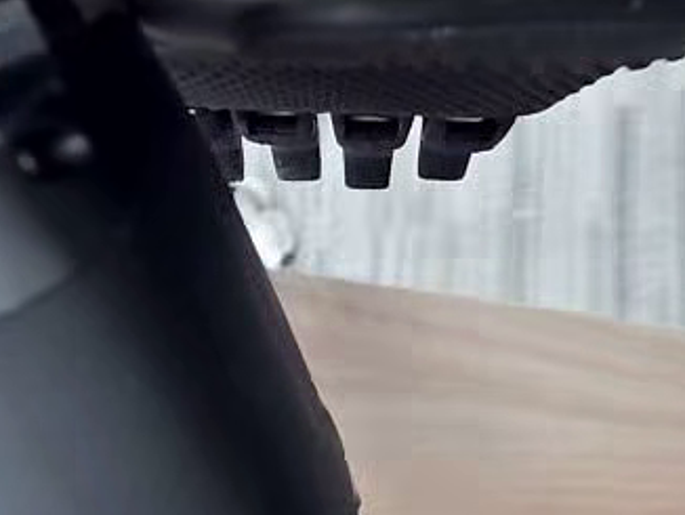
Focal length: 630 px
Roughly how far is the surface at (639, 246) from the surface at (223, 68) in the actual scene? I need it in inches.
31.3 inches.
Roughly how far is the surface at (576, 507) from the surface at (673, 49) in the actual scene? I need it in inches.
7.2 inches.
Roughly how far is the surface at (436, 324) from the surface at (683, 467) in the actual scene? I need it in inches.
5.1 inches.
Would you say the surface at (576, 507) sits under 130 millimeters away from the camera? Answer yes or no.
No.
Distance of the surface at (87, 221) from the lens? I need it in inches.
1.9 inches.
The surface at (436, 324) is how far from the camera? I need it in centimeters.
19.5 centimeters.
